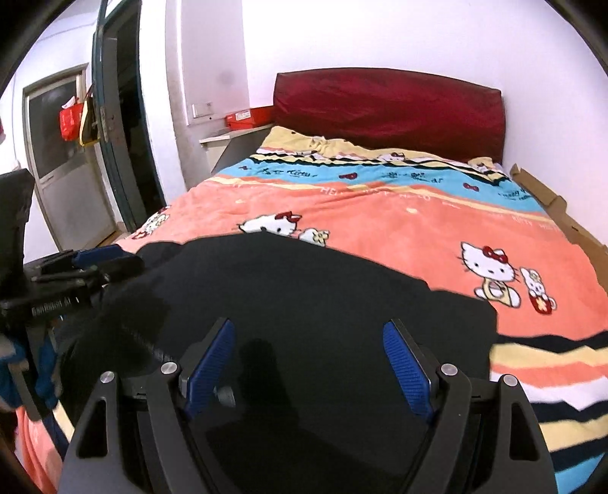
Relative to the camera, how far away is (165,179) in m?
1.18

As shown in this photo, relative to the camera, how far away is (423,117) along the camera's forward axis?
3.333 ft

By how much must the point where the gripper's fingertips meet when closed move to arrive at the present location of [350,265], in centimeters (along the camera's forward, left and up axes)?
(6.1, -3.2, 3.1)

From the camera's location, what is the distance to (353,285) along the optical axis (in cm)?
17.5

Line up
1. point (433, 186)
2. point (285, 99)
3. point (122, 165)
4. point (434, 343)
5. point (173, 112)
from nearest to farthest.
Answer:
point (434, 343) < point (433, 186) < point (173, 112) < point (285, 99) < point (122, 165)

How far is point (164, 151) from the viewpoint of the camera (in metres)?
1.06

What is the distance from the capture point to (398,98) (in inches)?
39.80

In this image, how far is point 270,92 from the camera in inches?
52.90

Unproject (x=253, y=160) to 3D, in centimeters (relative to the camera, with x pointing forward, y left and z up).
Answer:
(116.0, 30.0, 53.1)

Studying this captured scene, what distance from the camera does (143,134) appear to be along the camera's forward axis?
3.406 ft

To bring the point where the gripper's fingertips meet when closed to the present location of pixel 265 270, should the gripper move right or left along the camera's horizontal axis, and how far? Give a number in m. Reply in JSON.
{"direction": "left", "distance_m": 0.035}

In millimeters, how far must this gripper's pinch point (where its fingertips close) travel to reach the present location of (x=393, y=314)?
66

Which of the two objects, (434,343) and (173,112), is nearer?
(434,343)

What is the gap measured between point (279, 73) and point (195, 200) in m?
1.13

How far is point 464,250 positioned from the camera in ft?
1.52

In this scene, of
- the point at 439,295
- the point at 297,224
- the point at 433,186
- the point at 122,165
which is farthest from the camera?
the point at 122,165

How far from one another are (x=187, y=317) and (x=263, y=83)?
176.4cm

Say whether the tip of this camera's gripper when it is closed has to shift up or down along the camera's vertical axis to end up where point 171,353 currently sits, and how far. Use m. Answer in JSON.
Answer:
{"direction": "down", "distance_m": 0.026}

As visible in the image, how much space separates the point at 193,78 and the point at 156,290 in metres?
1.39

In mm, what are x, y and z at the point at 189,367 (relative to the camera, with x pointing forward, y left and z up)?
(68, 42, -38)

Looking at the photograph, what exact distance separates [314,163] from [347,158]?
162 millimetres

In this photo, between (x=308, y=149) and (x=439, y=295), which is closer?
(x=439, y=295)

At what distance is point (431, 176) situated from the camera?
841mm

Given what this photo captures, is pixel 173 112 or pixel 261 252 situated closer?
pixel 261 252

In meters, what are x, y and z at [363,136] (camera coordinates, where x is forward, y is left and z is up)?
(1.200, -0.315, 0.710)

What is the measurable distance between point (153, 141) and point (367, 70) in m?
1.32

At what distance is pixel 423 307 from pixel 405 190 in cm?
66.2
